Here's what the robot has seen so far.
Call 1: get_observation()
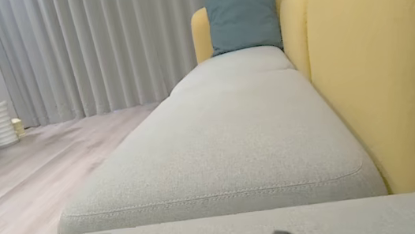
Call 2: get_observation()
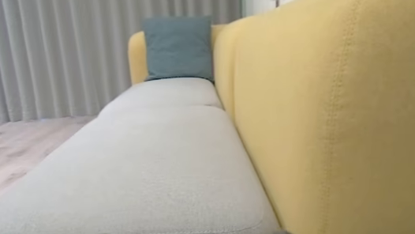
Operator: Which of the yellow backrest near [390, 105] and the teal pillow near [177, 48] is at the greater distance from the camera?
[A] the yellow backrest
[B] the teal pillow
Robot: B
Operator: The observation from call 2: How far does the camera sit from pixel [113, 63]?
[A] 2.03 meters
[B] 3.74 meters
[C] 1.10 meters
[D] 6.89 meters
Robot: B
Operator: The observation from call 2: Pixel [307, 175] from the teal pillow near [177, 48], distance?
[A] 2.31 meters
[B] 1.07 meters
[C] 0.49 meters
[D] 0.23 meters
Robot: A
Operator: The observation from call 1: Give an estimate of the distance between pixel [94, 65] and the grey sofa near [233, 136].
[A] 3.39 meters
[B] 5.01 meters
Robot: A
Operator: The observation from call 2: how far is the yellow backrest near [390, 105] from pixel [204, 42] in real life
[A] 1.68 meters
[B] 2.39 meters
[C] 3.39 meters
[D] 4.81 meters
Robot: B
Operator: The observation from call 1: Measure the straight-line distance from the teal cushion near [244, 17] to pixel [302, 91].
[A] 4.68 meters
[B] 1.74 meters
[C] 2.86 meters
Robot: B
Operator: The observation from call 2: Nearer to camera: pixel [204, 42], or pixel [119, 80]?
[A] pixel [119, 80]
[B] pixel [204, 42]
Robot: B
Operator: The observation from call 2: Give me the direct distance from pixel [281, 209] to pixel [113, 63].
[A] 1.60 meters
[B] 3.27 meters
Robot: B
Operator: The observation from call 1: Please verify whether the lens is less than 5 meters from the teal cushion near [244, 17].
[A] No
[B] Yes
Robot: B
